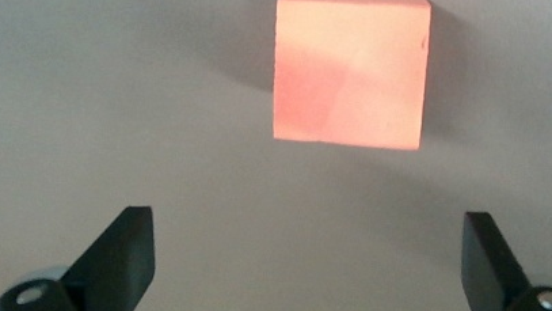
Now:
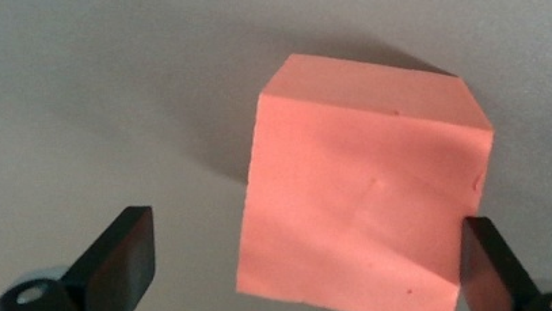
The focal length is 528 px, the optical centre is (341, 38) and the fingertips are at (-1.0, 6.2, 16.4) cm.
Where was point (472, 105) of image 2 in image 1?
[423, 1]
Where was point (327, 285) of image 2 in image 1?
[334, 125]
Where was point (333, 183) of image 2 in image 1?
[331, 54]
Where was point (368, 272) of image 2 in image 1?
[360, 112]
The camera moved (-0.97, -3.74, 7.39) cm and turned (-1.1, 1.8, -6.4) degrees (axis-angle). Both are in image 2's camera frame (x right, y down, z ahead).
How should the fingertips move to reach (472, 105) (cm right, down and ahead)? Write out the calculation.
Same point in image 1: (423, 1)
Lens distortion: small
Corrected for the turn = (423, 1) rotated by (1.1, -1.8, 6.4) degrees = (410, -1)
Disparity in y = -1 − 105 = -106 px
Pixels from centre = -1 − 38 = -39 px
Depth = (focal length × move down − pixels from centre × move ahead) ÷ disparity = (528 × (-3.74) − (-39) × 7.39) ÷ (-106) = (-1974.72 − (-288.21)) ÷ (-106) = -1686.51 ÷ (-106) = 15.9 cm
Right of the camera = (x − centre x) × depth ÷ focal length = (472 − 341) × 15.9 ÷ 528 = 3.9 cm
Down from the camera = (y − centre y) × depth ÷ focal length = (105 − 38) × 15.9 ÷ 528 = 2.0 cm
From the fingertips = (right, down, depth) − fingertips = (3.9, 2.0, 15.9) − (-1.0, 6.2, 16.4) = (4.9, -4.2, -0.5) cm
Between the fingers? no
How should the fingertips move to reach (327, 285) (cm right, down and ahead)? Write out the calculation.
Same point in image 1: (334, 125)
Lens distortion: small
Corrected for the turn = (334, 125) rotated by (1.1, -1.8, 6.4) degrees = (308, 112)
Disparity in y = 112 − 285 = -173 px
Pixels from centre = 112 − 38 = 74 px
Depth = (focal length × move down − pixels from centre × move ahead) ÷ disparity = (528 × (-3.74) − 74 × 7.39) ÷ (-173) = (-1974.72 − 546.86) ÷ (-173) = -2521.58 ÷ (-173) = 14.6 cm
Right of the camera = (x − centre x) × depth ÷ focal length = (327 − 341) × 14.6 ÷ 528 = -0.4 cm
Down from the camera = (y − centre y) × depth ÷ focal length = (285 − 38) × 14.6 ÷ 528 = 6.8 cm
From the fingertips = (right, down, depth) − fingertips = (-0.4, 6.8, 14.6) − (-1.0, 6.2, 16.4) = (0.6, 0.6, -1.8) cm
Between the fingers? yes
